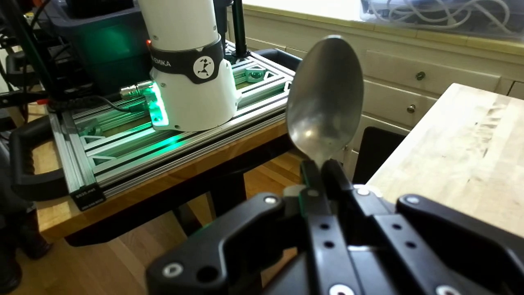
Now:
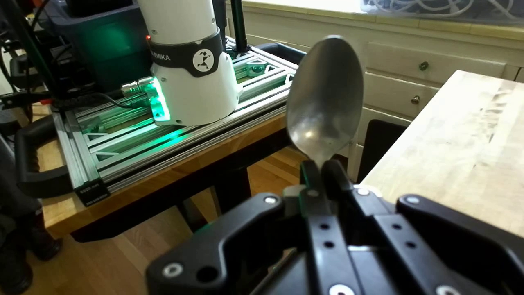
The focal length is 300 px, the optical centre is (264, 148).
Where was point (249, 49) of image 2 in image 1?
[249, 54]
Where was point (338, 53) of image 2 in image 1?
moved
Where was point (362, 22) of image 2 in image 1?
[361, 30]
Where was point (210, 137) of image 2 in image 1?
[208, 144]
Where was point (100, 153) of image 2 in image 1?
[97, 157]
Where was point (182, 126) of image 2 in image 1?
[180, 132]
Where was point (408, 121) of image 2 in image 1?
[405, 130]
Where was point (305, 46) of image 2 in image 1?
[304, 52]
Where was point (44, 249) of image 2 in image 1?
[35, 248]
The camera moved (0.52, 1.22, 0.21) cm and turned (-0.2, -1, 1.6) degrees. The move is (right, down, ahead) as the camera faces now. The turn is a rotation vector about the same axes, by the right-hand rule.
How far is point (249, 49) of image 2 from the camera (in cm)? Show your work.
Match in image 1: (249, 54)
Lens distortion: small
With the camera's turn undone = (249, 54) rotated by (0.2, 1, -1.6) degrees = (252, 53)
Disparity in y = 53 − 49 = 4 px, too small to triangulate
Depth ≈ 80.9 cm
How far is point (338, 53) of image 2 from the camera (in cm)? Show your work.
Match in image 1: it moved, so can't triangulate
Depth ≈ 16.3 cm
